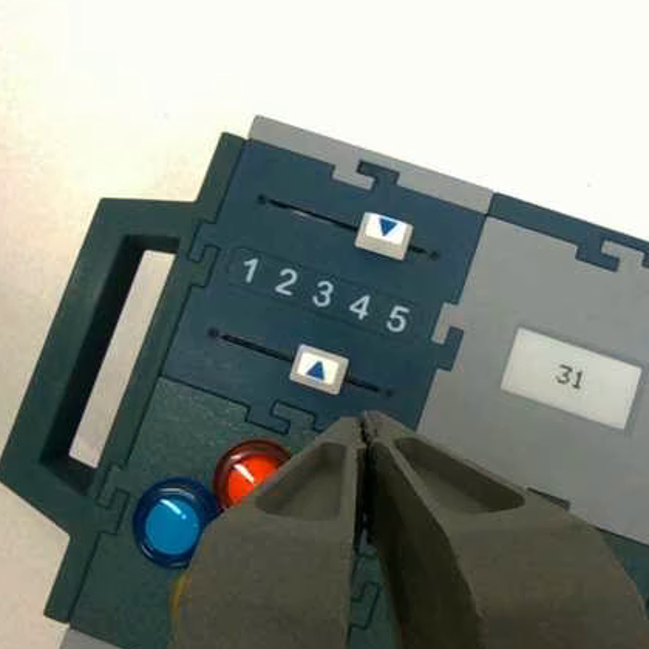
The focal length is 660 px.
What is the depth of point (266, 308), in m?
0.251
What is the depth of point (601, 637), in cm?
7.0
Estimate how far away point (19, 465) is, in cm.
24.9
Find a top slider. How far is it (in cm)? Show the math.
Position in the image: (383, 229)
Opposite edges: (359, 227), (409, 244)
Size in the image = √((409 - 359)² + (244 - 227)²) = 53 px
True size ≈ 1.9 cm
Distance from the camera = focal length × true size / size in the image = 660 × 1.9 / 53 = 23.7 cm
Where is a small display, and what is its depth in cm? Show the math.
Position in the image: (572, 374)
Opposite edges: (508, 358), (633, 399)
Size in the image = √((633 - 508)² + (399 - 358)²) = 132 px
True size ≈ 4.8 cm
Distance from the camera = focal length × true size / size in the image = 660 × 4.8 / 132 = 24.0 cm
